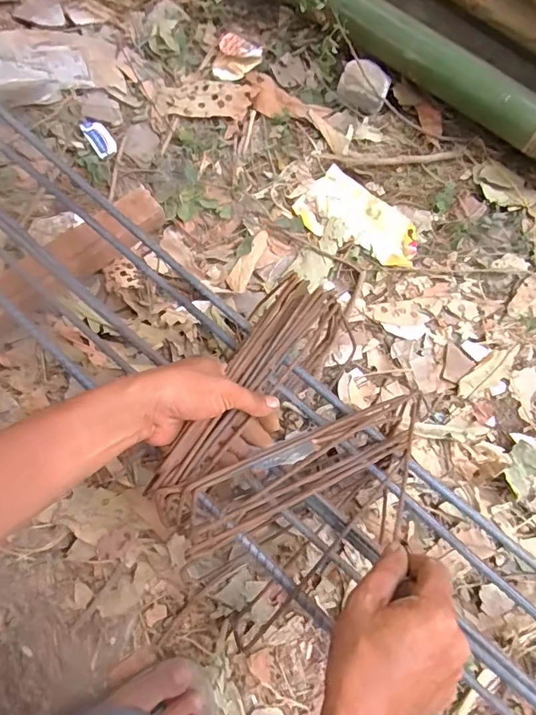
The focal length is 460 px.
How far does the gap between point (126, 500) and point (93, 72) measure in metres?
0.643

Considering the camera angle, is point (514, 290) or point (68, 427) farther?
point (514, 290)

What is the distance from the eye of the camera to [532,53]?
629 mm

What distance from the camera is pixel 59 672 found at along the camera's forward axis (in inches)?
19.58

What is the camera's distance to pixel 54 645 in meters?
0.506

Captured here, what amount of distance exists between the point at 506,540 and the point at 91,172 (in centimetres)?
70.0

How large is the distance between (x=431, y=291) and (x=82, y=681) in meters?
0.638

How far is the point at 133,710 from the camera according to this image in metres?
0.453

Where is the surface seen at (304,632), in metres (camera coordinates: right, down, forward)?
(0.040, 0.305, 0.514)

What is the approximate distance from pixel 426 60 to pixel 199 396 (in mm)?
604

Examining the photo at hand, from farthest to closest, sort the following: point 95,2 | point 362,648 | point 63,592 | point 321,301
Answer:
point 95,2 → point 63,592 → point 321,301 → point 362,648

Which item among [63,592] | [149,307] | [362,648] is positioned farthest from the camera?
[149,307]

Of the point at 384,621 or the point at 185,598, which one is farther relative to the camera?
the point at 185,598

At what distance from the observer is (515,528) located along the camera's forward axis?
56.3cm

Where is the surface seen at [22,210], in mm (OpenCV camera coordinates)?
(-353, -211, 666)

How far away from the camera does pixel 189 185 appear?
680 mm

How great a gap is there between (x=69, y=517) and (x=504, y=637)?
19.47 inches

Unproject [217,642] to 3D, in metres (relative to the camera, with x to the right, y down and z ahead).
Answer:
(-0.055, 0.309, 0.503)

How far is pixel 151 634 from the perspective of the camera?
50.6 cm

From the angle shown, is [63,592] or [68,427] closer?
[68,427]

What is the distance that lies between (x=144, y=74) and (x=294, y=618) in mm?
812

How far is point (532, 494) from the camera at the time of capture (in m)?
0.559

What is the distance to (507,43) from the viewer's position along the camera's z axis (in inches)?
25.11
